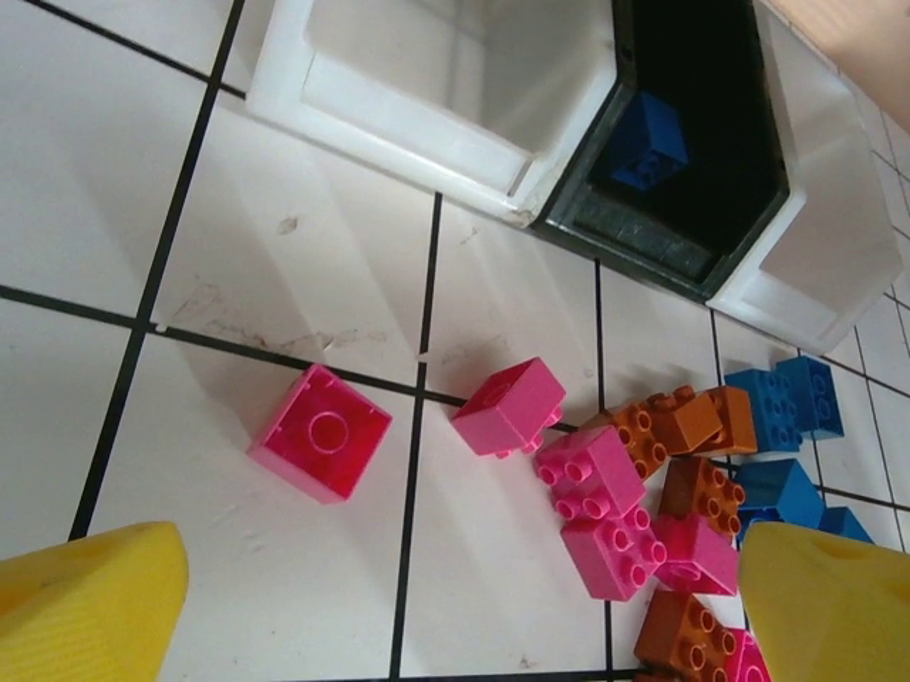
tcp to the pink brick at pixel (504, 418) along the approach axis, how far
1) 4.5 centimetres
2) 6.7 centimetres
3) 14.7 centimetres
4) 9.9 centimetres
4
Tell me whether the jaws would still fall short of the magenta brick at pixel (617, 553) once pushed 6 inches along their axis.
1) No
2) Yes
1
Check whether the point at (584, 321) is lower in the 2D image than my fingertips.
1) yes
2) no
2
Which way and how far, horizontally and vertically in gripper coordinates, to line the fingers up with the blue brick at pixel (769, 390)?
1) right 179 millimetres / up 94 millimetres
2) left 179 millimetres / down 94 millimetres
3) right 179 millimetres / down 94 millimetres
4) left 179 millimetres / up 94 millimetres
3
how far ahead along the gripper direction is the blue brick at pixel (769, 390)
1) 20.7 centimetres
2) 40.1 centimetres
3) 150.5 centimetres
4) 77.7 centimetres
1
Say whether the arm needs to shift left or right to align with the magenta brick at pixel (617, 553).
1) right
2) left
1
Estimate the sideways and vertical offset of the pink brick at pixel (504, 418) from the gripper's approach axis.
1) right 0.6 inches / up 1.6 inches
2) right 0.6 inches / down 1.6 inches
2
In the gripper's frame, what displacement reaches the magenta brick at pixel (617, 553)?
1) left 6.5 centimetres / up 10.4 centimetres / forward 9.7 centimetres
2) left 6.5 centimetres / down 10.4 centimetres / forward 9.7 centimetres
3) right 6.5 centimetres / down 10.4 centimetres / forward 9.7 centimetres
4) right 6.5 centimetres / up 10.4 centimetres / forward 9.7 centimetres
3
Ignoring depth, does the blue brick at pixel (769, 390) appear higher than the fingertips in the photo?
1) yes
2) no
1
